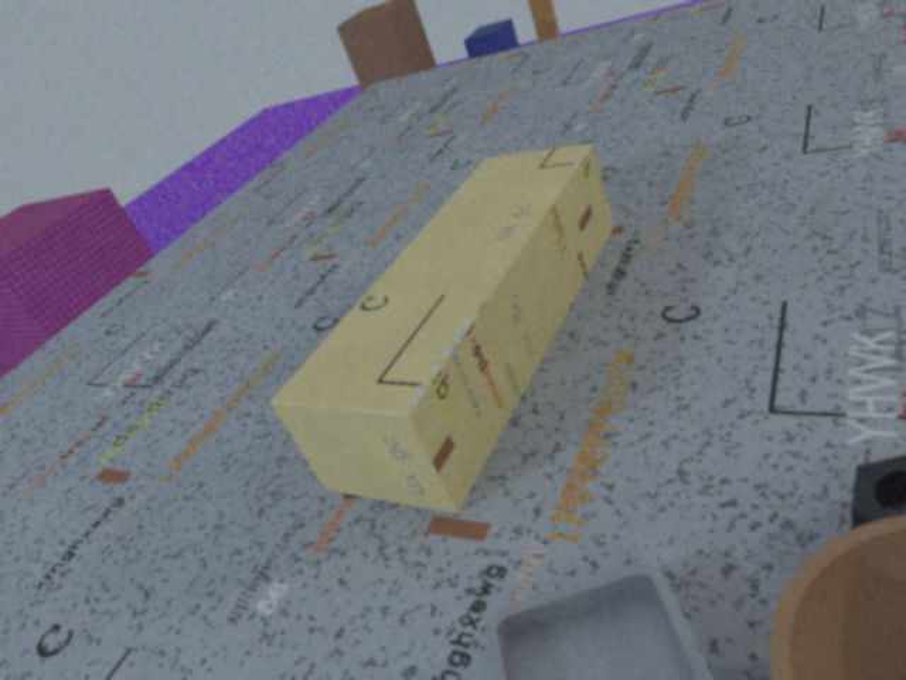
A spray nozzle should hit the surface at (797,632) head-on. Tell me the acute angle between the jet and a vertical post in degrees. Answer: 79°
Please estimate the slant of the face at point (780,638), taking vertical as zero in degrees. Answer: 90°
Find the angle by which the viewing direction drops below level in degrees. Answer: 32°
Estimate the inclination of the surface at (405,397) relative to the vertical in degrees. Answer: 90°
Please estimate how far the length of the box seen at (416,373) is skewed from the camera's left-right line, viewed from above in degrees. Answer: 63°
